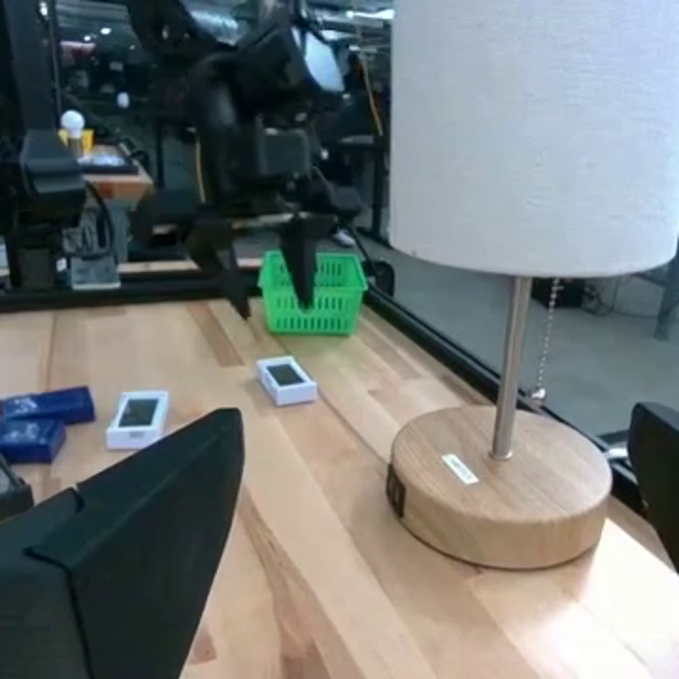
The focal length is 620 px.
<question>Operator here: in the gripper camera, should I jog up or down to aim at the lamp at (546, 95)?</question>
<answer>Up</answer>
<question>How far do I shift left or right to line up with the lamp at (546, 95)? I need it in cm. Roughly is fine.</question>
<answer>Right: 5 cm</answer>
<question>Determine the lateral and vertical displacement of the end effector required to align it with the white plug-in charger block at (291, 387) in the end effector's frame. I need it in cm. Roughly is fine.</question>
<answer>Left: 9 cm / down: 16 cm</answer>
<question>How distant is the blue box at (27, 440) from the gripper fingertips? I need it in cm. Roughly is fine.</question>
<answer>About 39 cm</answer>
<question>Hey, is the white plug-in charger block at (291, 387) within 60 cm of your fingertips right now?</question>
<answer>Yes</answer>
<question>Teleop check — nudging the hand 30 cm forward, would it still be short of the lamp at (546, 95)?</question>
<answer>No</answer>
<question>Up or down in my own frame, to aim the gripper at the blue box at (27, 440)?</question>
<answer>Down</answer>
